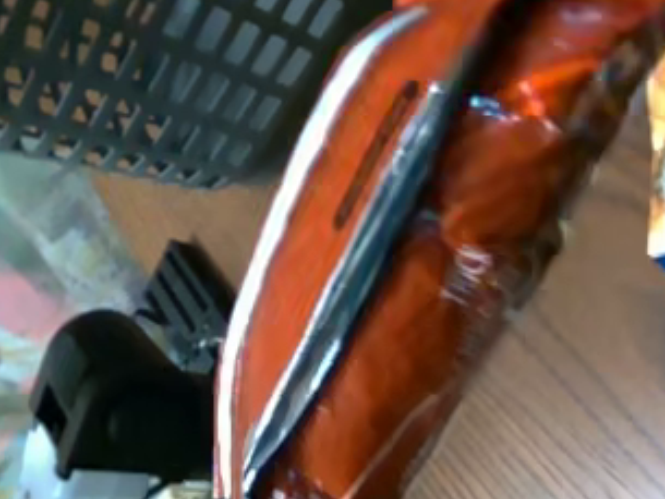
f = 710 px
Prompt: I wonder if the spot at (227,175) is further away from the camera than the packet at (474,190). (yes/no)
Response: yes

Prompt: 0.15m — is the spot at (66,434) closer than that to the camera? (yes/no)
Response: no

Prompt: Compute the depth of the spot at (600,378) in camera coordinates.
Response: approximately 0.33m

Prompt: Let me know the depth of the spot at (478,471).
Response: approximately 0.36m

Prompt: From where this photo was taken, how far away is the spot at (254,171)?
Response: approximately 0.51m

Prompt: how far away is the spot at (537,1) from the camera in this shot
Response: approximately 0.07m

